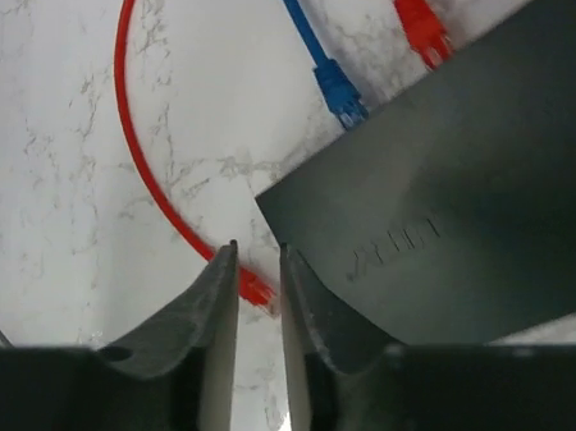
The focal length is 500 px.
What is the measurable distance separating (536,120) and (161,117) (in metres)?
0.210

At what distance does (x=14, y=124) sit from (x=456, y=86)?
360 mm

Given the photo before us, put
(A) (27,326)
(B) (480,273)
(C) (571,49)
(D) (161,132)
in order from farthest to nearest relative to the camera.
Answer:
(A) (27,326) → (D) (161,132) → (B) (480,273) → (C) (571,49)

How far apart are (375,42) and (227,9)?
88 millimetres

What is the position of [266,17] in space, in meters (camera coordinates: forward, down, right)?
(0.246, -0.100, -0.011)

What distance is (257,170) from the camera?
0.268 metres

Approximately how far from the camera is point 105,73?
0.322 meters

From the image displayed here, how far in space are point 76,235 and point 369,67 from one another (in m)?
0.263

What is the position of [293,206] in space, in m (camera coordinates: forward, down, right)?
(0.229, -0.004, 0.002)

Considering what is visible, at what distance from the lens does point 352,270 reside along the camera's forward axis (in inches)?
8.59

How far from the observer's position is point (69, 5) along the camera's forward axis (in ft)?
1.083

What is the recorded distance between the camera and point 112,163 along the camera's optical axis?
1.101 feet

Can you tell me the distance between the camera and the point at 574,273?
6.76 inches

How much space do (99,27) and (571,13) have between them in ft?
0.899

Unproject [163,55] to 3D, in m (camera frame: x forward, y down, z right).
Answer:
(0.290, -0.095, -0.074)

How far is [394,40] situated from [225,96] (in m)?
0.098

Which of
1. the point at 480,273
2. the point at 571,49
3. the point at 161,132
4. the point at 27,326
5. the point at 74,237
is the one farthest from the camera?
the point at 27,326

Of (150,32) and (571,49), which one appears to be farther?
(150,32)

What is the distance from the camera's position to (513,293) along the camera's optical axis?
18.4cm

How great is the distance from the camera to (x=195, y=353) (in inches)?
2.94

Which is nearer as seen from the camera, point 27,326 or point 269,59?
point 269,59

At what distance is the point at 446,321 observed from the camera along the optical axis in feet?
0.654

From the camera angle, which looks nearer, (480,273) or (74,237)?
(480,273)
